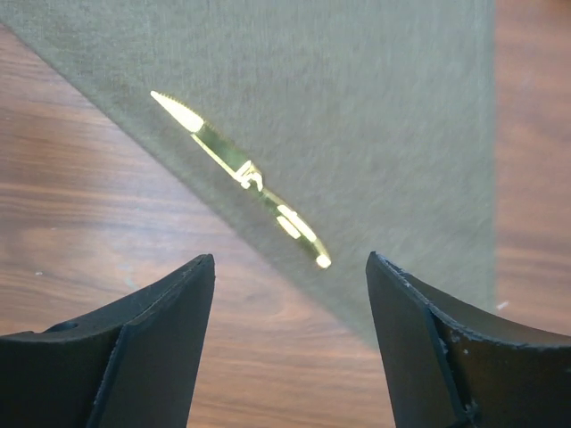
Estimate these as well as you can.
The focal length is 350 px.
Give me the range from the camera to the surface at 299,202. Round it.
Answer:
32cm.
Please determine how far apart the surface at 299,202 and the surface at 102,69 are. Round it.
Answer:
21cm.
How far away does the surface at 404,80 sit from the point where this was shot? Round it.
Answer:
30cm.
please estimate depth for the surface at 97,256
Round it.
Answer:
33cm.
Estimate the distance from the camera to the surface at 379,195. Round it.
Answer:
32cm.
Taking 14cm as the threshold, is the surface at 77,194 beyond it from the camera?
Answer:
Yes.
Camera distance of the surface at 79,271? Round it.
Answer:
33cm.
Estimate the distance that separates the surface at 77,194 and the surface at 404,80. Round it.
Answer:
31cm.
